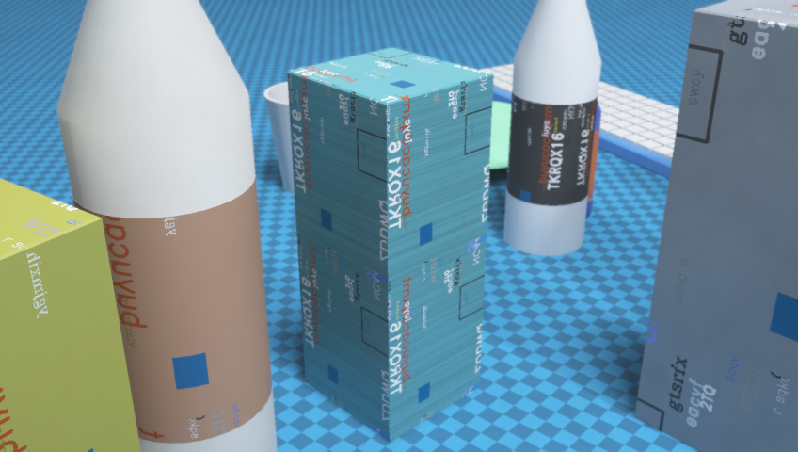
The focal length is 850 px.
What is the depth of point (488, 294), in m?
0.576
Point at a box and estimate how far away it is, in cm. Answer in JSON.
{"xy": [391, 231], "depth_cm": 38.9}
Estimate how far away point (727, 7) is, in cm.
36.8
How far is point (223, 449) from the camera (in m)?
0.388
